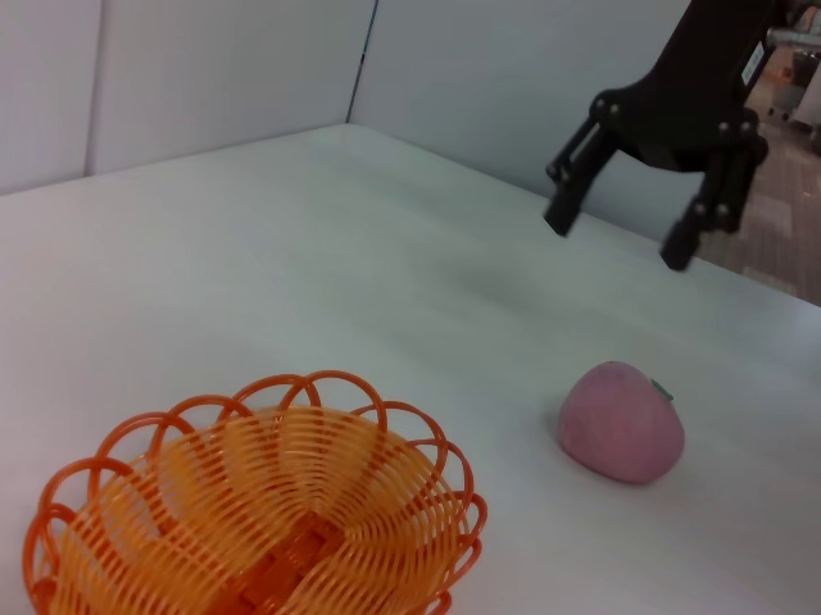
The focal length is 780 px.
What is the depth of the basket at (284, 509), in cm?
27.6
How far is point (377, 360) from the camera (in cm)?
43.7
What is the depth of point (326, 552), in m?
0.296
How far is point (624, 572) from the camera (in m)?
0.339
